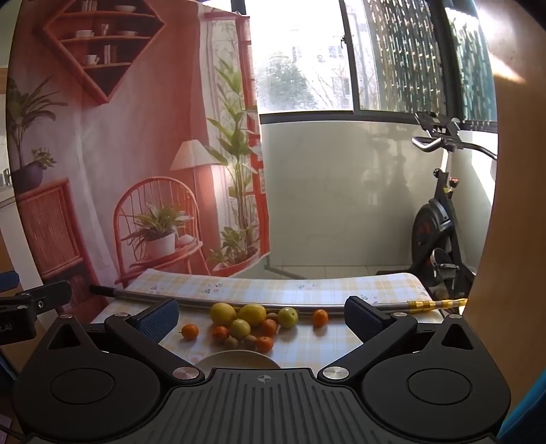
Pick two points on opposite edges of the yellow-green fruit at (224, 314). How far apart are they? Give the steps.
Real span ≈ 6.3 cm
Edge pixels: (210, 311), (236, 317)
Span in pixels = sqrt((236 - 210)^2 + (317 - 311)^2) = 27 px
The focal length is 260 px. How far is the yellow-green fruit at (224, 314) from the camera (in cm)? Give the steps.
Depth = focal length * real span / span in pixels = 260 * 6.3 / 27 = 60.7 cm
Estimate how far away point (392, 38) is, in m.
1.20
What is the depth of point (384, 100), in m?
1.42
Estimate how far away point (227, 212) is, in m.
1.27
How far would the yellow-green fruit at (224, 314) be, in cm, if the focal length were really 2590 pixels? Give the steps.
Depth = focal length * real span / span in pixels = 2590 * 6.3 / 27 = 604.3 cm
